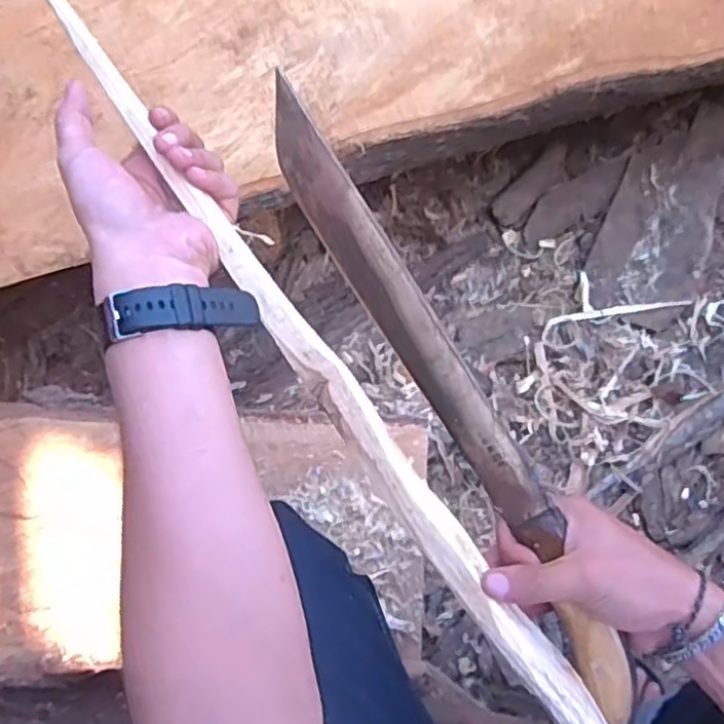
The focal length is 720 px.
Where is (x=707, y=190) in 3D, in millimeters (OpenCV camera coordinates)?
(490, -242, 1008)

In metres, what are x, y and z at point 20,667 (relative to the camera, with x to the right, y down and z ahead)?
(-0.337, 0.303, 0.728)

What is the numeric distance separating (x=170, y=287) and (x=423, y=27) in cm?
50.3

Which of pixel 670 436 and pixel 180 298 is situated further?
pixel 670 436

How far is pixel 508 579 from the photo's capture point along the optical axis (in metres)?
0.387

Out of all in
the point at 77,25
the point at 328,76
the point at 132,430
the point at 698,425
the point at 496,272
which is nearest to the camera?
the point at 132,430

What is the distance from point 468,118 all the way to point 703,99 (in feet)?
1.516

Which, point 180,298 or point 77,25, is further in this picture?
point 77,25

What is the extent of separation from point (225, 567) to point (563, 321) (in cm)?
73.5

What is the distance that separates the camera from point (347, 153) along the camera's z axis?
2.542 ft

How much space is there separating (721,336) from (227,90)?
69.8 centimetres

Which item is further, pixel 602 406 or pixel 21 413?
pixel 602 406

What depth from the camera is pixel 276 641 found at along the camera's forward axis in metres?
0.341

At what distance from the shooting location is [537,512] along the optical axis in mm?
419

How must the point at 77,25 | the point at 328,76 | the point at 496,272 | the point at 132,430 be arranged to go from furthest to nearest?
the point at 496,272
the point at 328,76
the point at 77,25
the point at 132,430

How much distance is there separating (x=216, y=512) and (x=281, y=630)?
0.064m

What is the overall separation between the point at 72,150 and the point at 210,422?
17.1 centimetres

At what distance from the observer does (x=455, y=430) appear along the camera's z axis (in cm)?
44.1

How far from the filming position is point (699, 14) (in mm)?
801

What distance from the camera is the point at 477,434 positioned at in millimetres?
432

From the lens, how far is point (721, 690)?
385mm

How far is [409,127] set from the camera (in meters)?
0.780

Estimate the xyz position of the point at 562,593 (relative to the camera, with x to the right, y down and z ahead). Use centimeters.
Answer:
(10.8, 12.4, 38.1)
